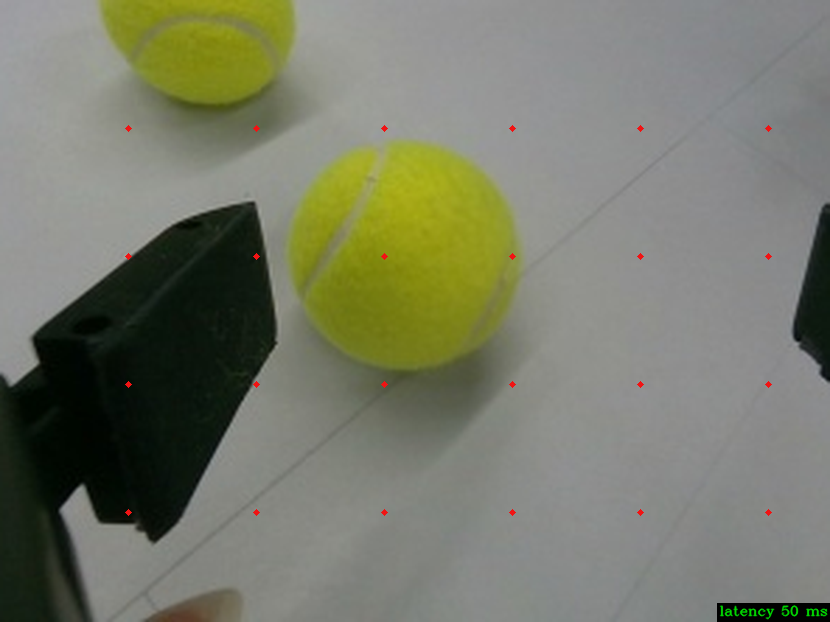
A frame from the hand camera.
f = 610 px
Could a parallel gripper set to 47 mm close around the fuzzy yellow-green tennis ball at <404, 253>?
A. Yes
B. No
B.
